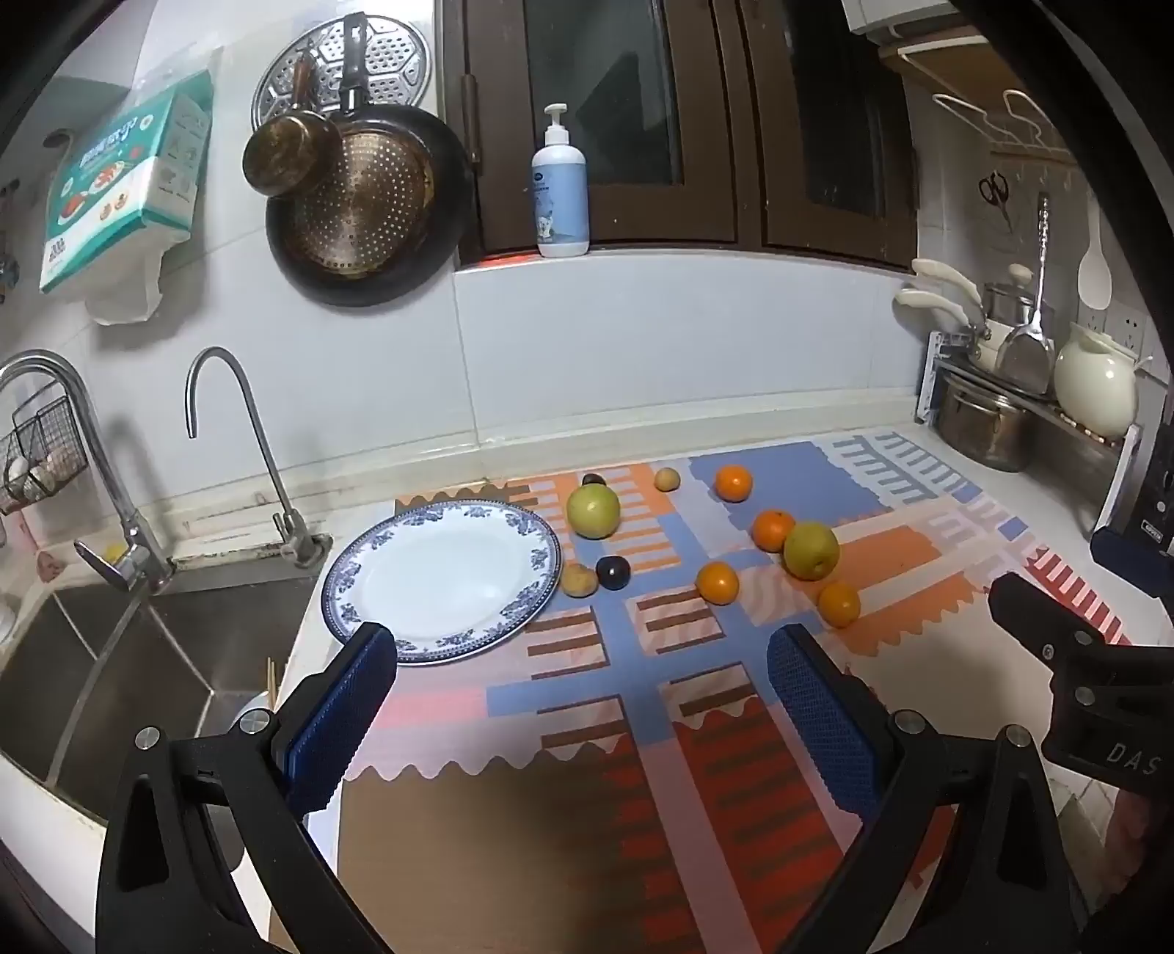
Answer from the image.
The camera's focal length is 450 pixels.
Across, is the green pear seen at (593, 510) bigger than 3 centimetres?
Yep
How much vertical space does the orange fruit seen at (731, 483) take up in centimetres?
3.1
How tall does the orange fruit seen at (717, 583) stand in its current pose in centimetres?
2.5
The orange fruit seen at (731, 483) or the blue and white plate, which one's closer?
blue and white plate
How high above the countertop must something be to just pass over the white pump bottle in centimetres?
37.6
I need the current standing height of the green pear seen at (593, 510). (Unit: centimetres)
4.3
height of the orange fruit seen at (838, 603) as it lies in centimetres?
2.6
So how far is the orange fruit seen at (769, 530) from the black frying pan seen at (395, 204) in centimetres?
45.5
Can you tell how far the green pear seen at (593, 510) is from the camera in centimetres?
39.6
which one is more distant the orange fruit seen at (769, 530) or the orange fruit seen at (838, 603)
orange fruit seen at (769, 530)
